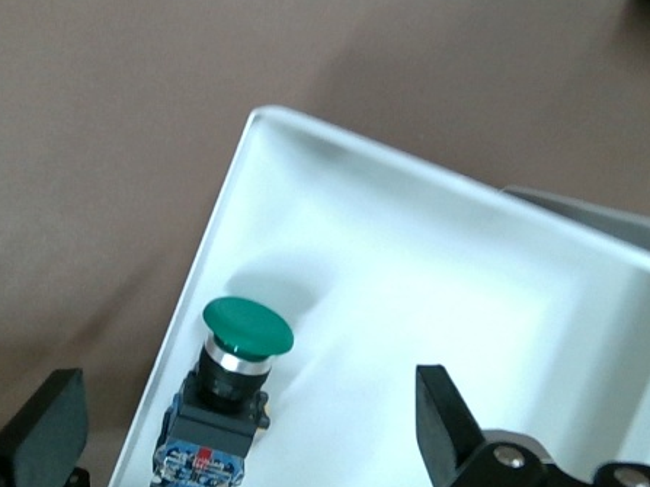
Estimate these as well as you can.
The green-capped button near [233, 383] is how far from the camera in cm? 22.5 cm
Tell me the sideways distance I'd have to cover to line up with the green-capped button near [233, 383]. Measure in cm. Left by 1.0 cm
In the tool frame, what's the up-or-down component of the offset to the green-capped button near [233, 383] from the tool axis in cm? Down by 3.1 cm
